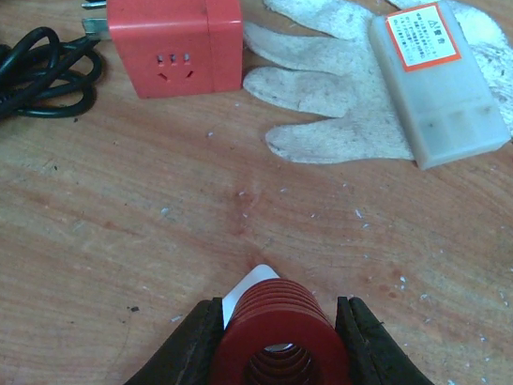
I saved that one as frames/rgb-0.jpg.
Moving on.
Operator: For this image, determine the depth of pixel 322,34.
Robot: 231 mm
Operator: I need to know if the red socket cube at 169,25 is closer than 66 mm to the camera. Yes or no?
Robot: no
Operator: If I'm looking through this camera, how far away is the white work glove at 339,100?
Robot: 210 mm
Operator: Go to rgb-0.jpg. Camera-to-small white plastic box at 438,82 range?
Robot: 200 mm
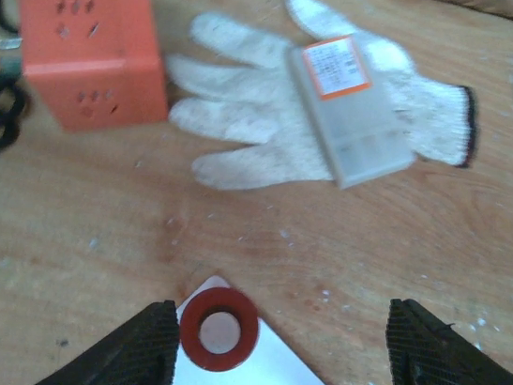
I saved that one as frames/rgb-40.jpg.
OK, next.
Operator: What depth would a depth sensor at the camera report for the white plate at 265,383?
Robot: 179 mm
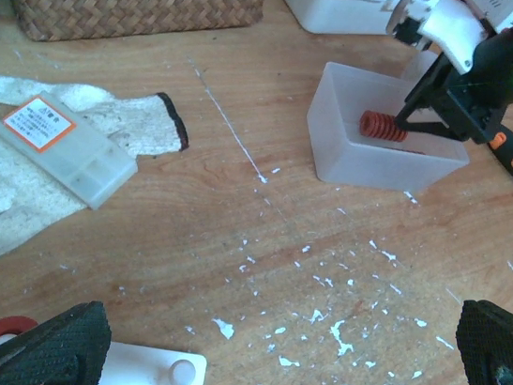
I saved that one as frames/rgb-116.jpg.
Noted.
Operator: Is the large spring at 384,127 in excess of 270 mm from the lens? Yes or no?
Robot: yes
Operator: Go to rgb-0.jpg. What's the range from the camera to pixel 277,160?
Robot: 208 mm
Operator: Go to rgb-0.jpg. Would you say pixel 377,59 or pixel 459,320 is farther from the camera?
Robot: pixel 377,59
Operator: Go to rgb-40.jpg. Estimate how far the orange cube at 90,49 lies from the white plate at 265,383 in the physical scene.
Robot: 179 mm
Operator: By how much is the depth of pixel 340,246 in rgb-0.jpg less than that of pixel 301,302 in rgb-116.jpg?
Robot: 105 mm
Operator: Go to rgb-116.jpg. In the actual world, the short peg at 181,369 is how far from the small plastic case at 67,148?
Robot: 190 mm
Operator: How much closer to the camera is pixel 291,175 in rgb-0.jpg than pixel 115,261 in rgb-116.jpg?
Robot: 70 mm
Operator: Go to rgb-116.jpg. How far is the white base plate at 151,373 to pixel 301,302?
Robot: 125 mm
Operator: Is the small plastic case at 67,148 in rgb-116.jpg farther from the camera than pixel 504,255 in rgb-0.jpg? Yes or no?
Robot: yes
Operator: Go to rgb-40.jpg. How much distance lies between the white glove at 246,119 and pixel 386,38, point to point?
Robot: 144 mm
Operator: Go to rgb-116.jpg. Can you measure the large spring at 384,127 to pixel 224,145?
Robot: 186 mm
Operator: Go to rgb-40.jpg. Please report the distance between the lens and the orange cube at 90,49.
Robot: 172 mm
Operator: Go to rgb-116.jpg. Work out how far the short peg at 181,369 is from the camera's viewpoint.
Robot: 184 mm
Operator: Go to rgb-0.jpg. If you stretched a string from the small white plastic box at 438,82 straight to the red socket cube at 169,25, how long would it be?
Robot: 147 mm
